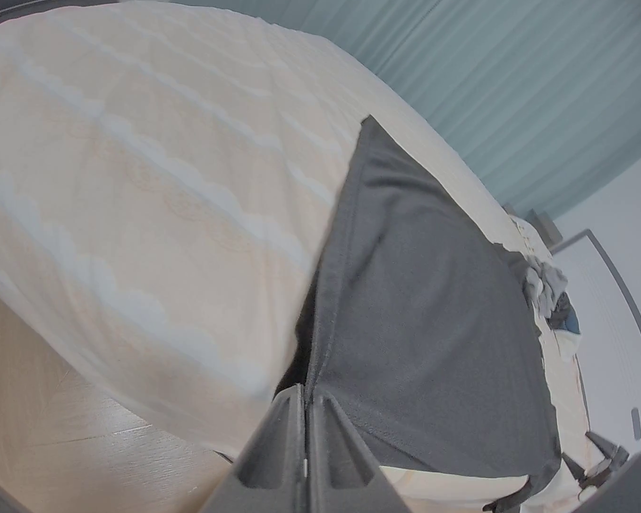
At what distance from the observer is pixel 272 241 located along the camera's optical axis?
145 millimetres

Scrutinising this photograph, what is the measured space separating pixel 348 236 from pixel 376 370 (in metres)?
0.096

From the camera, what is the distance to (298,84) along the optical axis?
31.4 centimetres

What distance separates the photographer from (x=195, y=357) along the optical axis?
0.329 ft

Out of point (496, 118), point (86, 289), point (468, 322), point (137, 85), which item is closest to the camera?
point (86, 289)

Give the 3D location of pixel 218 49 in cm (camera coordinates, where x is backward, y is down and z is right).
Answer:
(-25.1, -27.7, -13.0)

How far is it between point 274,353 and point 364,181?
0.199 m

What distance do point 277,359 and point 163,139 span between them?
15.3 centimetres

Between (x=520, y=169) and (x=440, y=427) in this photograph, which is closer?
(x=440, y=427)

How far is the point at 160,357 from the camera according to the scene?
0.097 m

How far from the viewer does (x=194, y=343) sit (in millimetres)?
101

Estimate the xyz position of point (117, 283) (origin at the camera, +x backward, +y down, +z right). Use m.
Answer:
(-0.091, 0.012, -0.094)

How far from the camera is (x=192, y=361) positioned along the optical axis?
10.0 centimetres

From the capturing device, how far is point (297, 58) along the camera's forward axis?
42.3 centimetres

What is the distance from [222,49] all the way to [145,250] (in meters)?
0.321

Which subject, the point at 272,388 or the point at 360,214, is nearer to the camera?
the point at 272,388

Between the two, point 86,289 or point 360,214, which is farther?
point 360,214

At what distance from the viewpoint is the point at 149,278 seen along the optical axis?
0.099 meters

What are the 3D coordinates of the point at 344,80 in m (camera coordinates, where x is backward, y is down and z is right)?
(-0.526, -0.432, 0.063)

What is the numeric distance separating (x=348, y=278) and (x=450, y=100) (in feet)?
5.439

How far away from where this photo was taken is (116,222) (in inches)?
3.85

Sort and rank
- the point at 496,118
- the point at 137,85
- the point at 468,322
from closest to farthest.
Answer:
the point at 137,85
the point at 468,322
the point at 496,118

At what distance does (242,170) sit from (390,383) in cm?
17.1
